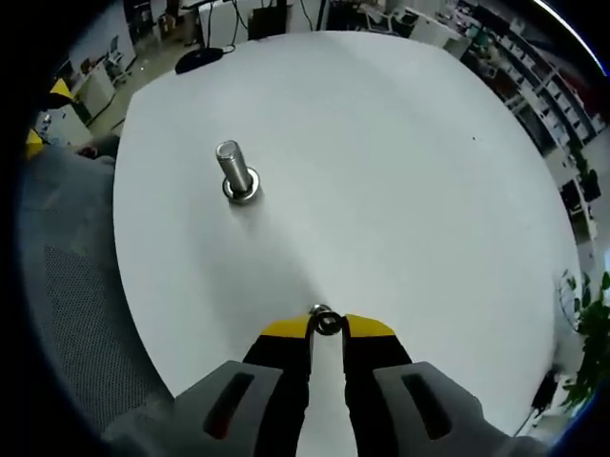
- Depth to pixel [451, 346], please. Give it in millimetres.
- 161 millimeters
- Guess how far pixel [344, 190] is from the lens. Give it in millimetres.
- 199 millimeters
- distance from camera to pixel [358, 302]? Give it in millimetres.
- 167 millimeters
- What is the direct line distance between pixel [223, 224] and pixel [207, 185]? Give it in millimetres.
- 50 millimeters
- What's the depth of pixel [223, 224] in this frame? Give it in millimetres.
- 173 millimeters
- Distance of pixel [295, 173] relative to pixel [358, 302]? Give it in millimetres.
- 137 millimeters
